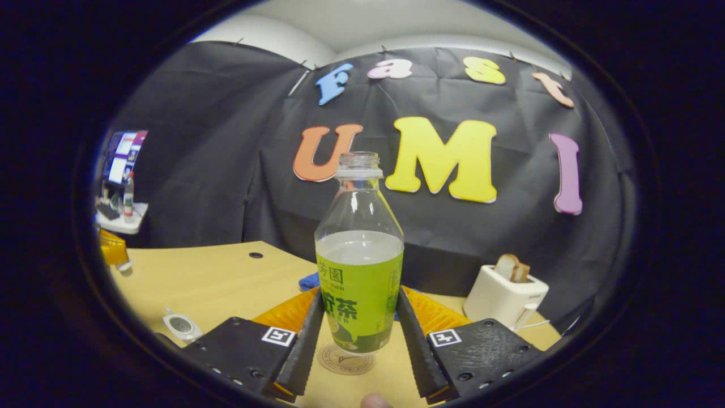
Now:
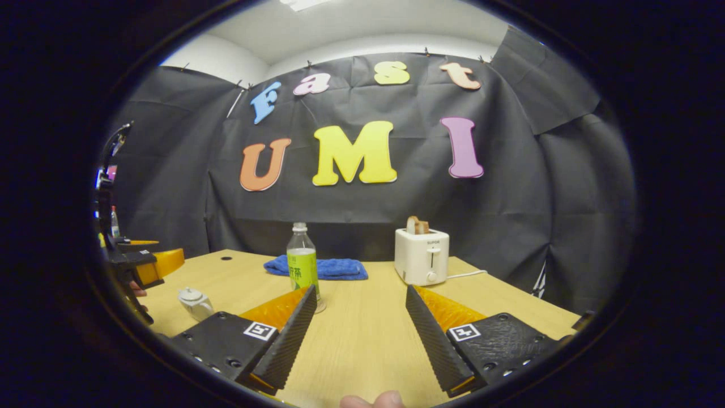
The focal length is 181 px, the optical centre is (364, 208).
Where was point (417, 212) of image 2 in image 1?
[511, 249]
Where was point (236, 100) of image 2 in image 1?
[300, 79]
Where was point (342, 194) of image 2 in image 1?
[422, 207]
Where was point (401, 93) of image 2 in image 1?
[498, 94]
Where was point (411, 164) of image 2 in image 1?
[514, 184]
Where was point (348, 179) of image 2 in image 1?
[433, 188]
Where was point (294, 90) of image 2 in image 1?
[369, 73]
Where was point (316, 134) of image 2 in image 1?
[397, 123]
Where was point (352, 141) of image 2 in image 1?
[444, 141]
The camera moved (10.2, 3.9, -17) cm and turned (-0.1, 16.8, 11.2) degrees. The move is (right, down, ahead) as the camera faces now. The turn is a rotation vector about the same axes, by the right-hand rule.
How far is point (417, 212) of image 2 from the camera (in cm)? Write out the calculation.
Same point in image 1: (511, 249)
Lens distortion: too large to triangulate
Depth by eye ≈ 66.4 cm
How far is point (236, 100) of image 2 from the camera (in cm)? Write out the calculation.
Same point in image 1: (300, 79)
Lens distortion: too large to triangulate
Depth by eye ≈ 97.5 cm
